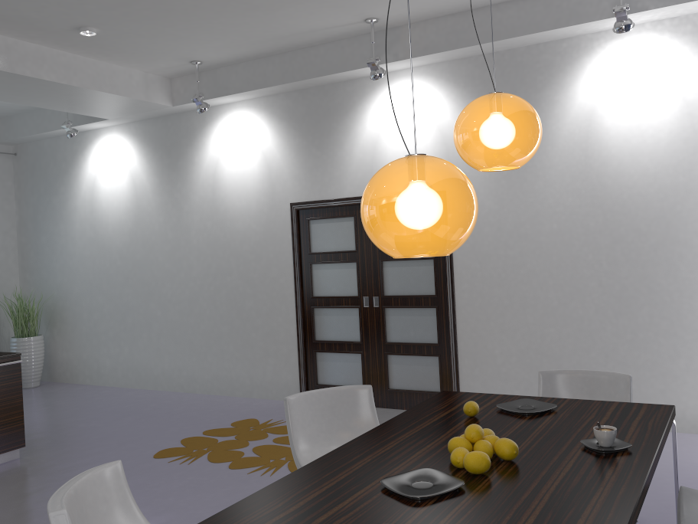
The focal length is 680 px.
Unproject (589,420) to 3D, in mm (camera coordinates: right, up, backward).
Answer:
(1021, -670, -2876)

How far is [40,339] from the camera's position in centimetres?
875

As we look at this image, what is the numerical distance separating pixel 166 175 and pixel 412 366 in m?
3.67

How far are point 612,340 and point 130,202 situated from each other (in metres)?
5.66

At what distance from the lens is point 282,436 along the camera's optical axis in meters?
5.80

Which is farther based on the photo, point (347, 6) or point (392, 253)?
point (347, 6)

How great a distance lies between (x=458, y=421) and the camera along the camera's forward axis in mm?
2972

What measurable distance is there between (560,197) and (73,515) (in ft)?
14.8

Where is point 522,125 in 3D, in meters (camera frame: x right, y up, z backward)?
(0.67, 0.53, -2.60)

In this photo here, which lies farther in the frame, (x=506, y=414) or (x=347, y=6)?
(x=347, y=6)

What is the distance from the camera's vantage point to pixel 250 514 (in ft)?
6.75

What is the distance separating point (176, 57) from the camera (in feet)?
21.6

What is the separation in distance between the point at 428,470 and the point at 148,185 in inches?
256

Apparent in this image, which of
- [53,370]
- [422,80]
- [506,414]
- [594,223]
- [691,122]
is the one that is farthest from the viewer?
[53,370]

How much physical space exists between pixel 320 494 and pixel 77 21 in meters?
4.73

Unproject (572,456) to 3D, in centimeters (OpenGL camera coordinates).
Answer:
(79, -69, -241)

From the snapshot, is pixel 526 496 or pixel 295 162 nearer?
pixel 526 496

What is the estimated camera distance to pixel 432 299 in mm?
6278

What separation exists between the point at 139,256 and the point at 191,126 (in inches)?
67.4

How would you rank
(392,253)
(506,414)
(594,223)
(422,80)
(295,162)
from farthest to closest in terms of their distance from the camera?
(295,162), (422,80), (594,223), (506,414), (392,253)

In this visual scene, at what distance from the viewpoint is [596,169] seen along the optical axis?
5.47 metres

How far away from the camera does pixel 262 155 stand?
717 centimetres

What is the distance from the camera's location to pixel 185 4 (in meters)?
5.20
